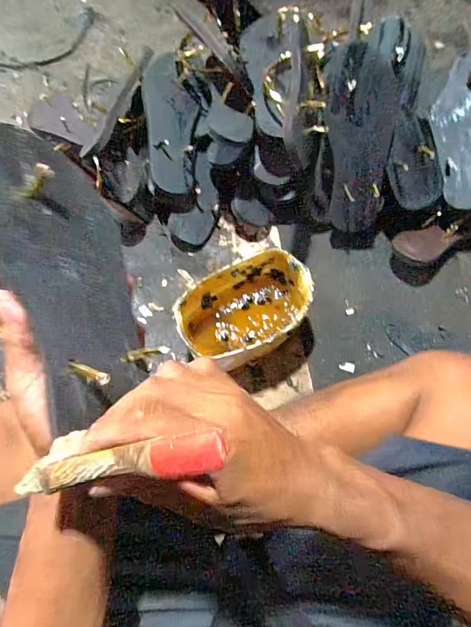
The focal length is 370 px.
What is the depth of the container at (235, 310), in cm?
57.5
